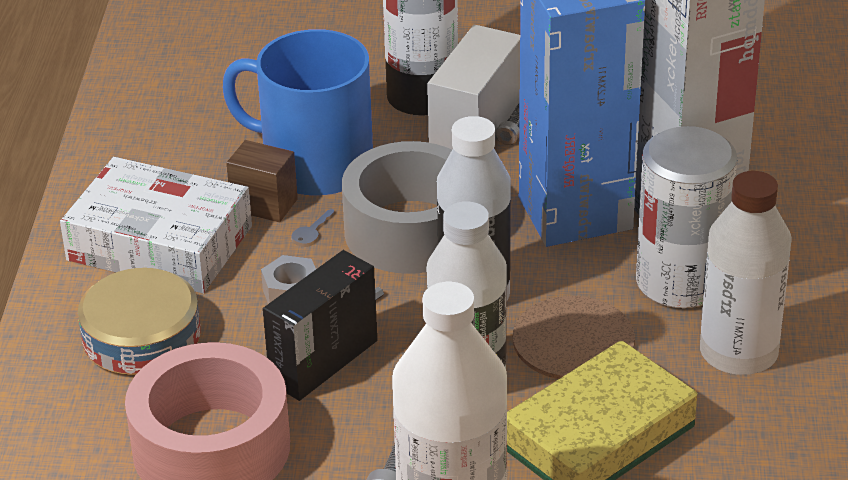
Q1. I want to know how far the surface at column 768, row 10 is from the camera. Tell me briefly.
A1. 1.85 m or so.

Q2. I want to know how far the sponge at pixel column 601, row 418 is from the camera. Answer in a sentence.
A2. The sponge at pixel column 601, row 418 sits about 1.40 m away.

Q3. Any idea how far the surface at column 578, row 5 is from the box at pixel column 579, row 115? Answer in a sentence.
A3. I get 0.09 m.

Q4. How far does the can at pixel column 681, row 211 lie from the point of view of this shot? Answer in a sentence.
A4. I'd say 1.48 m.

